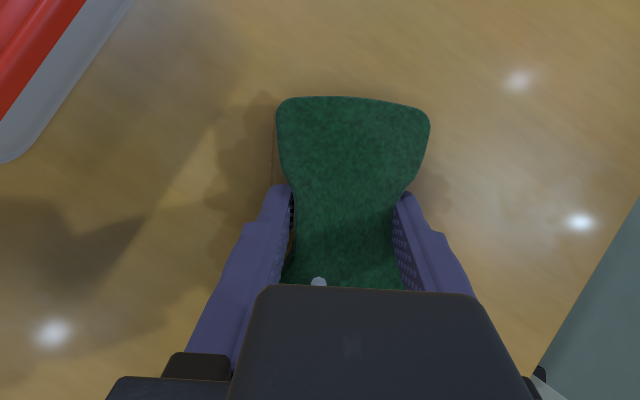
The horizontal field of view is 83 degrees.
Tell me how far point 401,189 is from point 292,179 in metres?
0.05

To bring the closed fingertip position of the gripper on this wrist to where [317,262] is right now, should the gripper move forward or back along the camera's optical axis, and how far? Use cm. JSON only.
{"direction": "back", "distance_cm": 2.2}

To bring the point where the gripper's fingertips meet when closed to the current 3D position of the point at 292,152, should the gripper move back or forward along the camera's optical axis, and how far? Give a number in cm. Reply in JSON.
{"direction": "back", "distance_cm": 2.4}

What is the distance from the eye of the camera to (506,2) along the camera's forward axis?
0.610 feet

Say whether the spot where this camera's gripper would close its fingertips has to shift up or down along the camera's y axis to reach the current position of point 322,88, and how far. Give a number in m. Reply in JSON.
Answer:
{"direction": "up", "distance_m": 0.057}

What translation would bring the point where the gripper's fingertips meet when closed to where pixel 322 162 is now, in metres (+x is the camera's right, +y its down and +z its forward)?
(-0.009, -0.017, -0.023)

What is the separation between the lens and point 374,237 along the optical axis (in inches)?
5.87

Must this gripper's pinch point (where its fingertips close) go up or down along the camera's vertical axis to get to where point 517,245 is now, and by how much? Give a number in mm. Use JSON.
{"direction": "down", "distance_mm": 22}

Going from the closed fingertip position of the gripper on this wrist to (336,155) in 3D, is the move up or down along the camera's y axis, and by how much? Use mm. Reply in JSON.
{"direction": "up", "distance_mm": 20}

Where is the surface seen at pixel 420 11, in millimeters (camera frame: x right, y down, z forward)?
(51, -95, 182)

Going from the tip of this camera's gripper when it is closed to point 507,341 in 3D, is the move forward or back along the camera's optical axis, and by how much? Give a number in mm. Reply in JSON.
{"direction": "forward", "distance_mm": 21}

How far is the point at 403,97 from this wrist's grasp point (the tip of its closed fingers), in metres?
0.06

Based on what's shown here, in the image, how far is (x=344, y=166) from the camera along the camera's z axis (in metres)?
0.15

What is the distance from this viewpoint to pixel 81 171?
0.17 meters

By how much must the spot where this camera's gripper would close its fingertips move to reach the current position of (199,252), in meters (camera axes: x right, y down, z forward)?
(-0.068, 0.024, 0.005)

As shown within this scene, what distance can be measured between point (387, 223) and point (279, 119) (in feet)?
0.20

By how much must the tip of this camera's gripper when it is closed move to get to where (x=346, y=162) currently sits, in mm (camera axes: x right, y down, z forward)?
(1, -17, -22)

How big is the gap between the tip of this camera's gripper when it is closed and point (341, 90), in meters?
0.06

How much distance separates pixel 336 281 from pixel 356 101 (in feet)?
0.24

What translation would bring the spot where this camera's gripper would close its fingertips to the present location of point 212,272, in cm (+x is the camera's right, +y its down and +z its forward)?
(-6.2, 3.3, 0.6)
